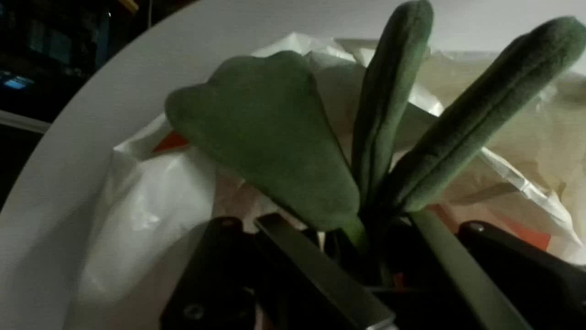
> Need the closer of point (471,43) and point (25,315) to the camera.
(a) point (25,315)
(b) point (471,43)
(b)
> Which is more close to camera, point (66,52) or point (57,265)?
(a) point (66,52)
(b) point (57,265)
(b)
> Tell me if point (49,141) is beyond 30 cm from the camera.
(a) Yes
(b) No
(a)
